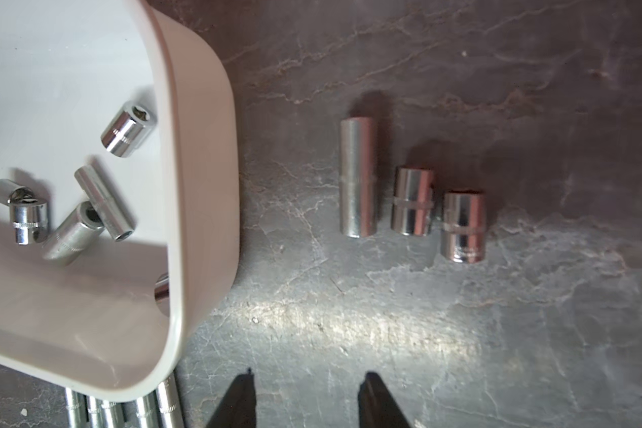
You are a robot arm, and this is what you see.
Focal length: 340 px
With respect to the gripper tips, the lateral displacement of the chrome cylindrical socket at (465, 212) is 6.2 centimetres to the right.
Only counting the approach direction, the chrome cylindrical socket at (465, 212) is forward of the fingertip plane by 5.4 centimetres.
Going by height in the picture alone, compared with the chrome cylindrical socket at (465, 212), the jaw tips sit lower.
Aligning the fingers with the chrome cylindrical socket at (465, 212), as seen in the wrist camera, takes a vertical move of 2.6 centimetres up.
